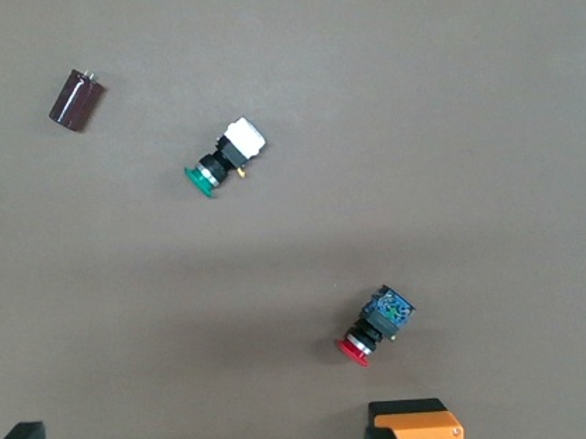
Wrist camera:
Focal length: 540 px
| distance camera to the red button at column 369, row 329 | 54 cm. |
| distance the red button at column 369, row 329 to the spot at pixel column 255, row 111 | 24 cm. |
| the spot at pixel column 255, row 111 distance from lens | 53 cm. |
